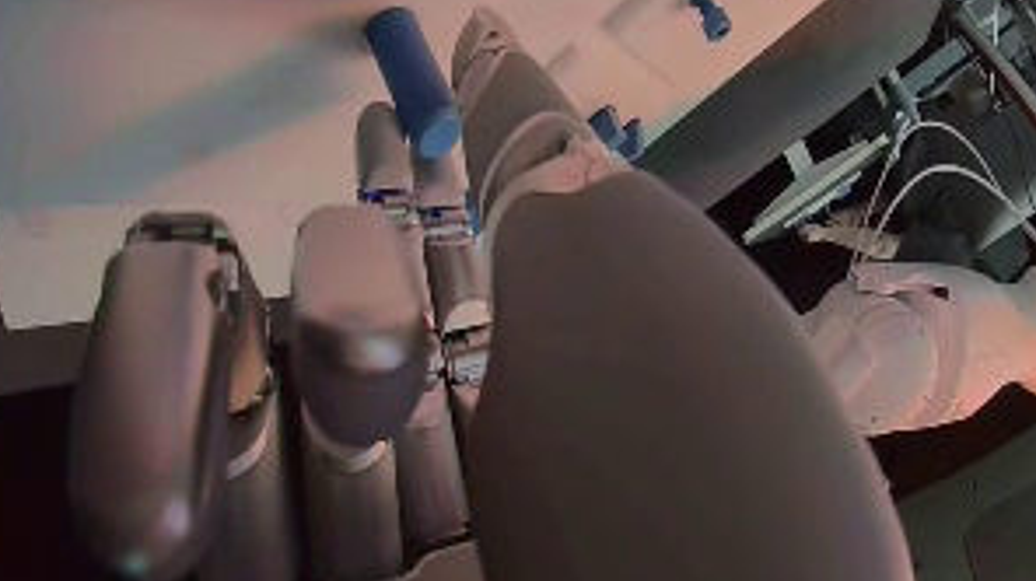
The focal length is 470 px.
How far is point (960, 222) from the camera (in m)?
1.181
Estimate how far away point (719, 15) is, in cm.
19.6
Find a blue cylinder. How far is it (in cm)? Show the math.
Location: (421, 96)
Opposite edges: (387, 13), (443, 153)
Apparent span = √((443 − 387)² + (153 − 13)²) = 151 px
Physical span ≈ 4.0 cm
Distance from the camera = focal length × physical span ÷ apparent span = 470 × 4.0 ÷ 151 = 12.5 cm
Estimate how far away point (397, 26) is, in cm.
13.1
